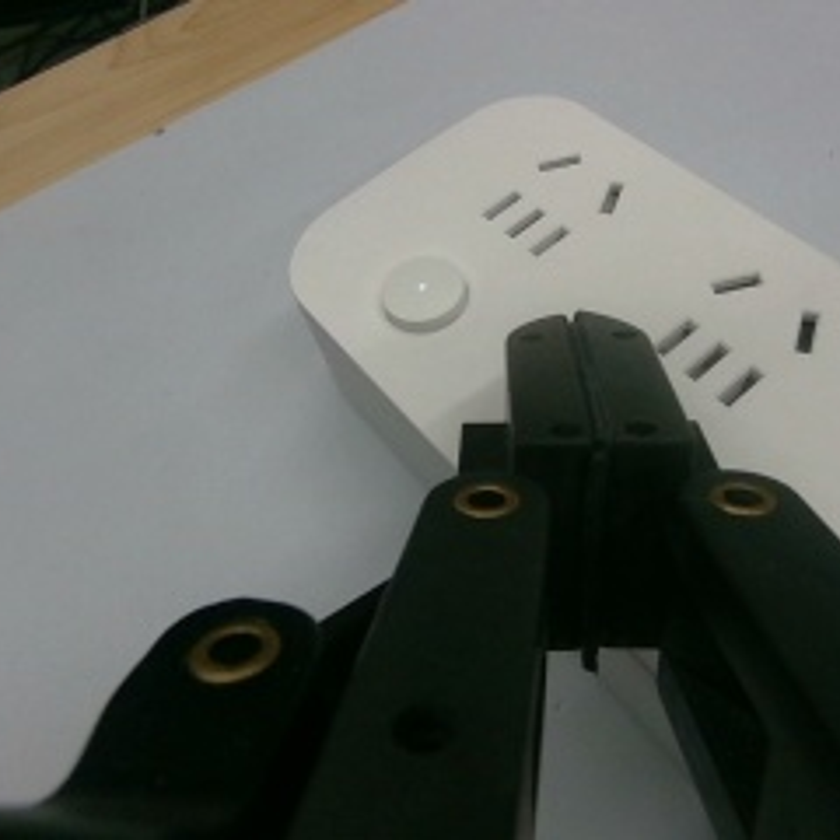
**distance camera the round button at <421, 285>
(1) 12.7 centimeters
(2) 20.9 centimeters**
(1) 12.7 centimeters

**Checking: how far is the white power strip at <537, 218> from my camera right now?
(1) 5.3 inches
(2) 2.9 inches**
(1) 5.3 inches

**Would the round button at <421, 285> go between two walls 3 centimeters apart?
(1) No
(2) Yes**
(2) Yes

